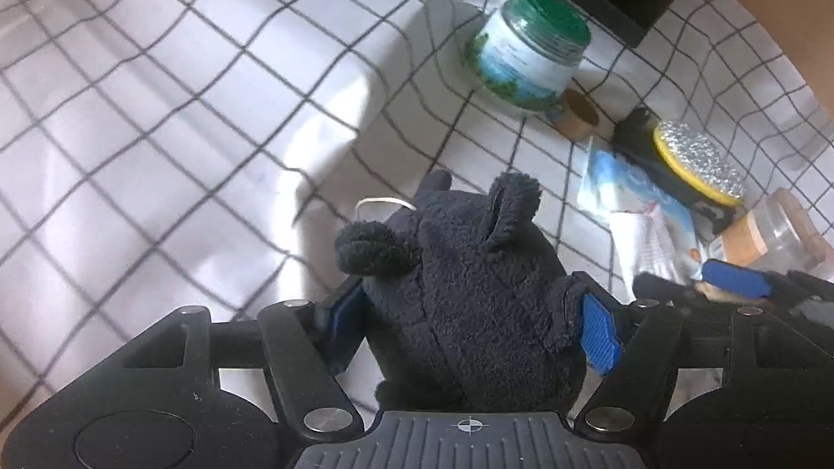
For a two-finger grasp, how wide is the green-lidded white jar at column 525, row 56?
To grasp the green-lidded white jar at column 525, row 56, the gripper must open about 7.8 centimeters.

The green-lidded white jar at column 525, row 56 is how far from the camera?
Seen from the camera, the green-lidded white jar at column 525, row 56 lies at a depth of 33.9 centimeters.

